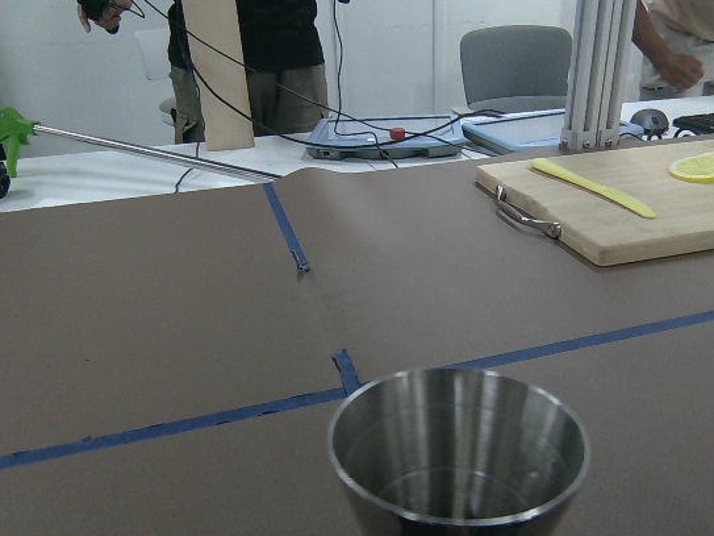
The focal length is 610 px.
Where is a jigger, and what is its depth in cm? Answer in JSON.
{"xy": [460, 464], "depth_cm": 22.0}
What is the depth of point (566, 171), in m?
0.602
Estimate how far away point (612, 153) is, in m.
0.681
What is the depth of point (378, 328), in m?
0.393
